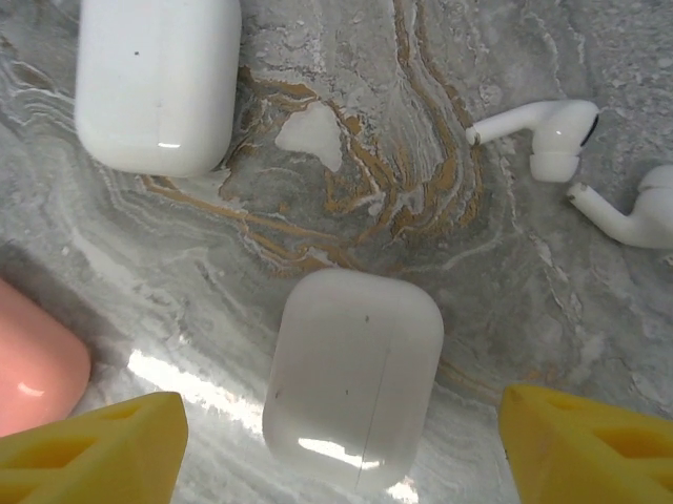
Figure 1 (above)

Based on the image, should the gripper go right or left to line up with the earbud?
right
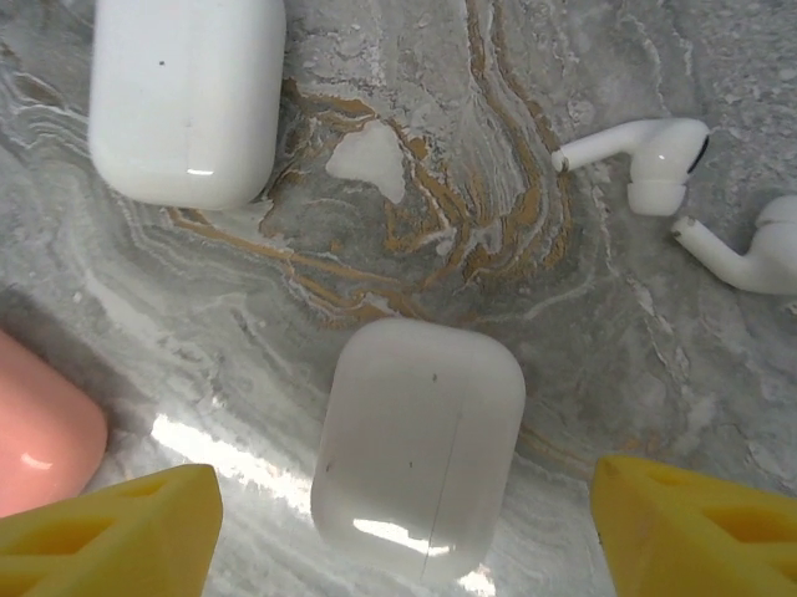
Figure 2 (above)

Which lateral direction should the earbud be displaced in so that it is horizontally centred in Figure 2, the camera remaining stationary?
left
